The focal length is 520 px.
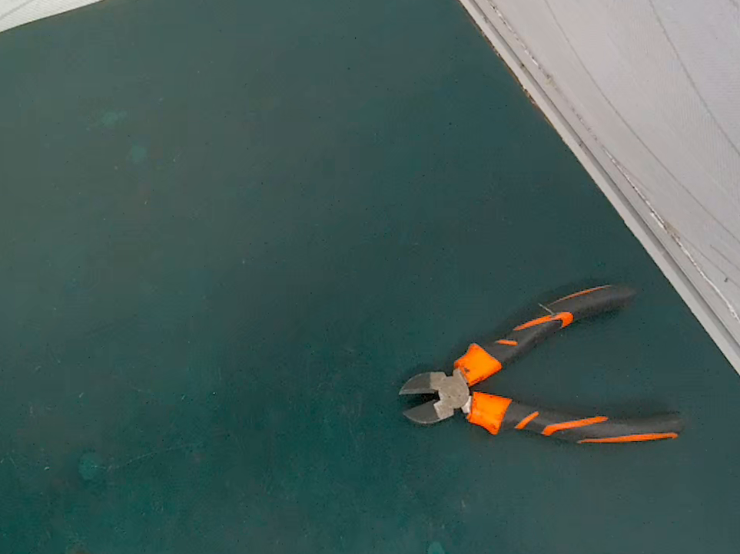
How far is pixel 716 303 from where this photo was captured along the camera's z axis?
0.409m

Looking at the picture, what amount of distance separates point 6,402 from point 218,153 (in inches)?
8.72

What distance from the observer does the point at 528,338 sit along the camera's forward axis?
0.323 m

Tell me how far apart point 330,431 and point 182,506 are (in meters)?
0.097

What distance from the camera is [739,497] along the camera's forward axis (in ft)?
0.999

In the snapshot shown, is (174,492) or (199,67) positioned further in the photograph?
(199,67)

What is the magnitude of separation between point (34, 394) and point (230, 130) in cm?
22.9

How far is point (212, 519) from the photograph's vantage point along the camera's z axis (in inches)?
11.51

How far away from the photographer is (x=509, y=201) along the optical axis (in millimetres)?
386

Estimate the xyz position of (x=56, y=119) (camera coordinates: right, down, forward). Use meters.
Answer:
(-0.260, -0.122, 0.416)

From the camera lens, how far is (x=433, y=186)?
0.392m

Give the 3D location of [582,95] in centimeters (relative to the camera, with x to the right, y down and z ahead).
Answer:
(18.2, -14.7, 47.3)

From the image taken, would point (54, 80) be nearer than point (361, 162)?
No

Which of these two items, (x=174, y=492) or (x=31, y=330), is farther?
(x=31, y=330)

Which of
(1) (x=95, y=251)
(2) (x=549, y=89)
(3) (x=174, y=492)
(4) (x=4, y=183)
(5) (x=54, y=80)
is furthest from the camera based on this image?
(2) (x=549, y=89)

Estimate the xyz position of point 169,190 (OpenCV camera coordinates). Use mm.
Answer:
(-153, -61, 388)

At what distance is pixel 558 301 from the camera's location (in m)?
0.332

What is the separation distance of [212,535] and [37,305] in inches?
7.72

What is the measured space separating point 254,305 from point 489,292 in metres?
0.158

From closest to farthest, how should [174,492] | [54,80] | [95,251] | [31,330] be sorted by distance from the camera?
[174,492]
[31,330]
[95,251]
[54,80]

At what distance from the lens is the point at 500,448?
1.028 ft

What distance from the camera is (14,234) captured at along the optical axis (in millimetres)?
370

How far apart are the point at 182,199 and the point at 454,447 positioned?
25.5 centimetres
